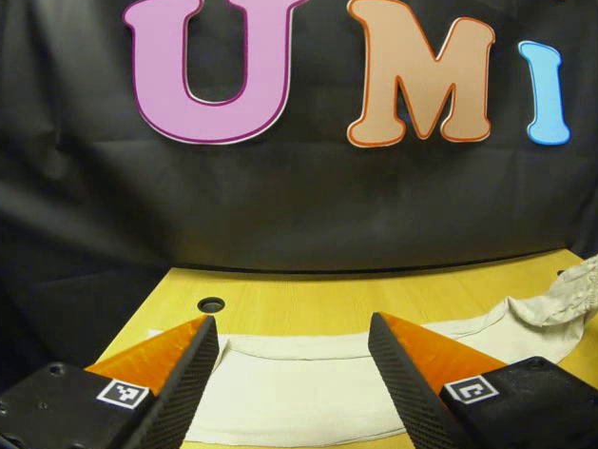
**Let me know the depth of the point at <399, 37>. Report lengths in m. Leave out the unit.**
0.398

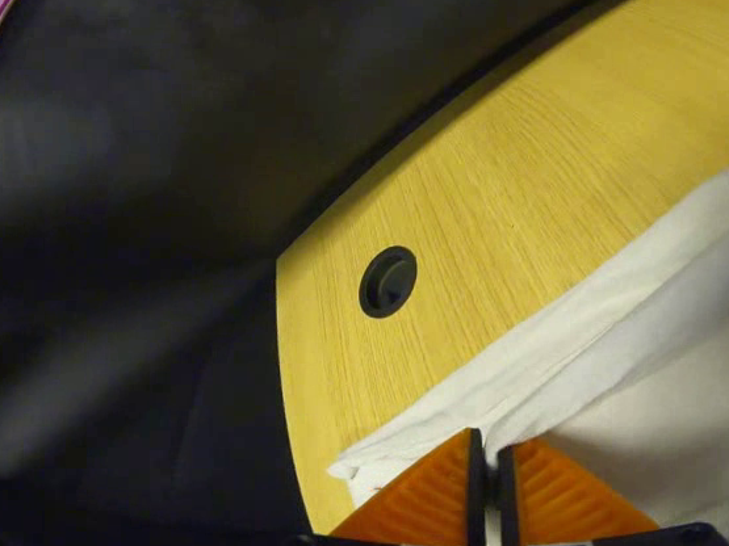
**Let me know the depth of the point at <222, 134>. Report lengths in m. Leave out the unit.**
0.287

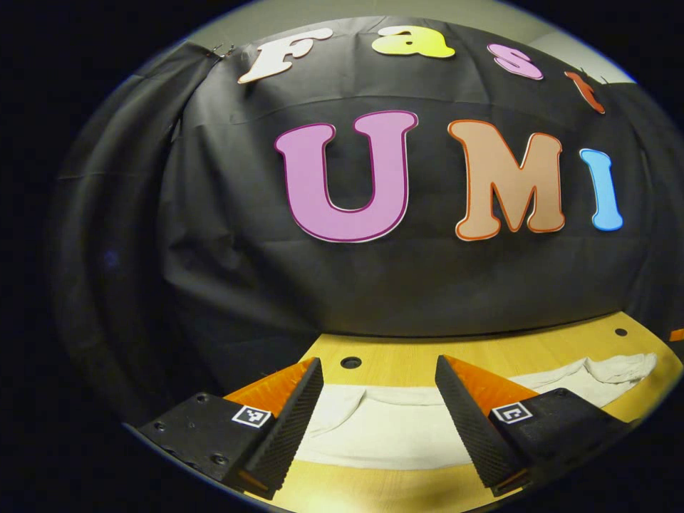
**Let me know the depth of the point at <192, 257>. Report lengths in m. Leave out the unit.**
0.573

